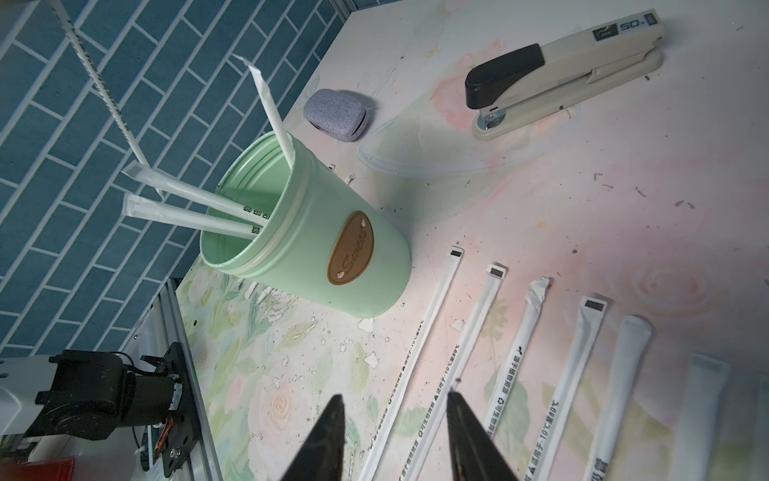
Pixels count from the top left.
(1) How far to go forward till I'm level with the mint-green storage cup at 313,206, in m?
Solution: around 0.110m
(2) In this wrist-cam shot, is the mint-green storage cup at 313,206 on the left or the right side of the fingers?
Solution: left
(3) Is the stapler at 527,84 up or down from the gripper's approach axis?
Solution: up
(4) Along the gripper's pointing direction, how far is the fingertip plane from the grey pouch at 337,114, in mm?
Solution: around 397mm
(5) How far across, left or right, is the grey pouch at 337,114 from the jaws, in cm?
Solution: 8.2cm to the left
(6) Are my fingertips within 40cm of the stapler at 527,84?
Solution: yes
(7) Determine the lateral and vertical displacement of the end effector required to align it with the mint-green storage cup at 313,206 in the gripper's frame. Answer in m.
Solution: 0.051m to the left and 0.032m up
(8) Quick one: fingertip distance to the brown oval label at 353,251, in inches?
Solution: around 5.2in
